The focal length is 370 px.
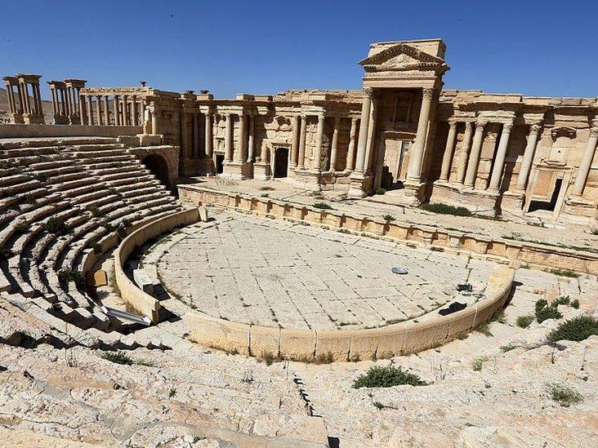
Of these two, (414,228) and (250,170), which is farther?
(250,170)

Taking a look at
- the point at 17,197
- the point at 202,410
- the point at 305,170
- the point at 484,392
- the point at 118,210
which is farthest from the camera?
the point at 305,170

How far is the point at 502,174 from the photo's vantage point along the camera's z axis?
20.9 meters

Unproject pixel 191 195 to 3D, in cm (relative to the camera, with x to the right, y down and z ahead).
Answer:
(-639, -170, 2155)

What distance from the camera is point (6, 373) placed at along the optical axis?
351 cm

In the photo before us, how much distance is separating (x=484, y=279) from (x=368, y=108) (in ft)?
40.8

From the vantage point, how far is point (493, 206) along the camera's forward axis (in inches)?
815

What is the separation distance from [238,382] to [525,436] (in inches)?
152

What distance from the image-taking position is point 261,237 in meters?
16.1

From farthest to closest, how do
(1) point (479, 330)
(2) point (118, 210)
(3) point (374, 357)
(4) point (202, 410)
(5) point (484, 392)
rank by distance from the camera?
(2) point (118, 210)
(1) point (479, 330)
(3) point (374, 357)
(5) point (484, 392)
(4) point (202, 410)

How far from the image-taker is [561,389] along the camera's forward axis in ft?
18.6

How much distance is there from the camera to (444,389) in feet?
20.1

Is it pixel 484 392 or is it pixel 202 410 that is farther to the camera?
pixel 484 392

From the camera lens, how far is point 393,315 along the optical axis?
10410 millimetres

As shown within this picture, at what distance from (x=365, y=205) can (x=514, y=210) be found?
7643 millimetres

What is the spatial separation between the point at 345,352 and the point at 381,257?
7.01 m

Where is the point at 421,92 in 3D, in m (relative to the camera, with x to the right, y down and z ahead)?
(6.98, -7.62, 22.34)

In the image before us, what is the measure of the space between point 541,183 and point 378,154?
8.89 metres

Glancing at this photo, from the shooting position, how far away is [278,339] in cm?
794

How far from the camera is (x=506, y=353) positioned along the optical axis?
806cm

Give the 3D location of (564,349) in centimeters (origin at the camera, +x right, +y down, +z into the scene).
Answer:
(504, 240, 764)

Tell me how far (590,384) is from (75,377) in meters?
7.20
